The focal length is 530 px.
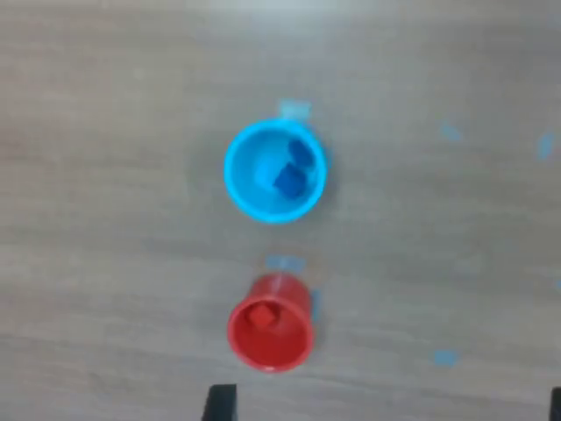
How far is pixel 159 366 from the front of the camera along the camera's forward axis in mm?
712

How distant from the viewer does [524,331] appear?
615 millimetres

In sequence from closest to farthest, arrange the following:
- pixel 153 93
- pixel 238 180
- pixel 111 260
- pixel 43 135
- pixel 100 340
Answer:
pixel 238 180 < pixel 153 93 < pixel 43 135 < pixel 111 260 < pixel 100 340

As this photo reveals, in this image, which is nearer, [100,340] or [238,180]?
[238,180]

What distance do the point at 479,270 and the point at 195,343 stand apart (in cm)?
35.8

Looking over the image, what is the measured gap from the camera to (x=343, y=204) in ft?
1.945

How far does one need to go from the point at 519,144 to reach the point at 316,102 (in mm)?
207

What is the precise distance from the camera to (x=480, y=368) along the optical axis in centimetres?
64.0

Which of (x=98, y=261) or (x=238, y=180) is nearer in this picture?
(x=238, y=180)

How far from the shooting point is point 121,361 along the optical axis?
718 mm

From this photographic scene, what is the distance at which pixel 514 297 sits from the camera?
60.2cm

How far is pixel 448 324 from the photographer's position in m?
0.626

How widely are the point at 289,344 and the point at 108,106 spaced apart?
337 millimetres

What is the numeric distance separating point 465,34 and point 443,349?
35.4 centimetres

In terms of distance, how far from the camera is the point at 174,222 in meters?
0.632

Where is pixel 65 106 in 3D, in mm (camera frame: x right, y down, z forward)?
(-238, -117, 600)

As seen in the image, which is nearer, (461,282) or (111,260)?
(461,282)

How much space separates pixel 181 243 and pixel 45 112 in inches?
8.32

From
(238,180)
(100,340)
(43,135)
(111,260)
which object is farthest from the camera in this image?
(100,340)

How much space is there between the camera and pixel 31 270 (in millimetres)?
688

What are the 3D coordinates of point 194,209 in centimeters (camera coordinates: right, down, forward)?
(-9.9, -0.4, 62.2)

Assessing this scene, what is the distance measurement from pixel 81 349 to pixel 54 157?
265 millimetres

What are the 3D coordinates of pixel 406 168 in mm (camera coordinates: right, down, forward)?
(134, -46, 568)
